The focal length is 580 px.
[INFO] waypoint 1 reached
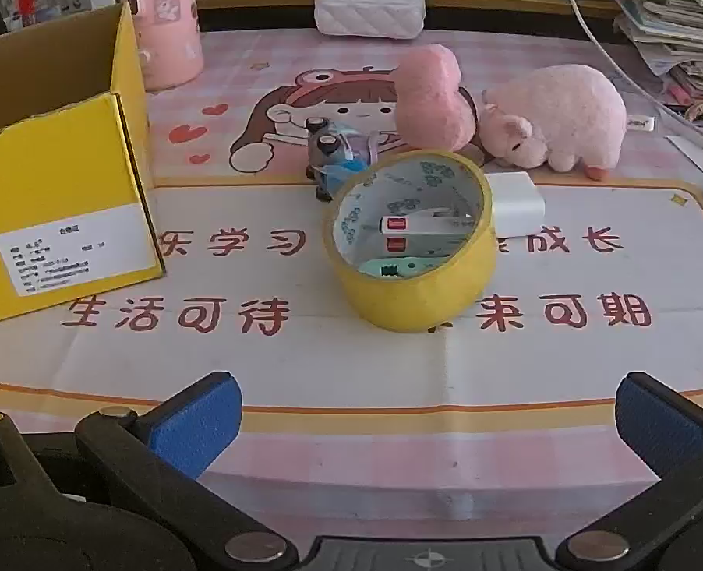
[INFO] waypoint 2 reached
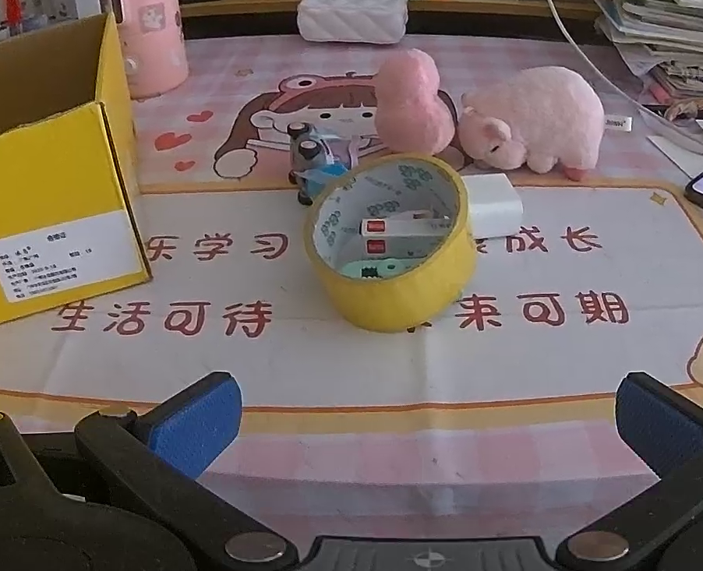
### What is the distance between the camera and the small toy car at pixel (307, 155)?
Roughly 36.3 centimetres from the viewpoint.

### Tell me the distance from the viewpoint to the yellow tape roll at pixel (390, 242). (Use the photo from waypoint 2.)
About 31.4 centimetres.

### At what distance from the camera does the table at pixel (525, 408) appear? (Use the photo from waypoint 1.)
Roughly 25.2 centimetres.

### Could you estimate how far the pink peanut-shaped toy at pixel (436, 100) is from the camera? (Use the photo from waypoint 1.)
That's 37.3 centimetres.

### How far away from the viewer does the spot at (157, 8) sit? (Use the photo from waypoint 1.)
I'd estimate 48.9 centimetres.

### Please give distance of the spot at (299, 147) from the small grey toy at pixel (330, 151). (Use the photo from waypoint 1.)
Approximately 8.8 centimetres.

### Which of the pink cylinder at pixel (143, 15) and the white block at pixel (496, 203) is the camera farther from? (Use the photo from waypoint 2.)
It's the pink cylinder.

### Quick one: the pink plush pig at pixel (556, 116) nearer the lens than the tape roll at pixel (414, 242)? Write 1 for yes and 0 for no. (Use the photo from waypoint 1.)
0

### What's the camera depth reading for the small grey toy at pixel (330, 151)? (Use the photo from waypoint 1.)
Its depth is about 35.7 centimetres.

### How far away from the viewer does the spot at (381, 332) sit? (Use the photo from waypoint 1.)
I'd say 29.3 centimetres.

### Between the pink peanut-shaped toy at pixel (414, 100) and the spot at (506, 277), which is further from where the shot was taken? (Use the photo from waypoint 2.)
The pink peanut-shaped toy at pixel (414, 100) is further.

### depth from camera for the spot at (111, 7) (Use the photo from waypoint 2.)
Maybe 48.1 centimetres.

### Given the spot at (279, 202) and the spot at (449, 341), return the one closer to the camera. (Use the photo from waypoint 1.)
The spot at (449, 341), I think.

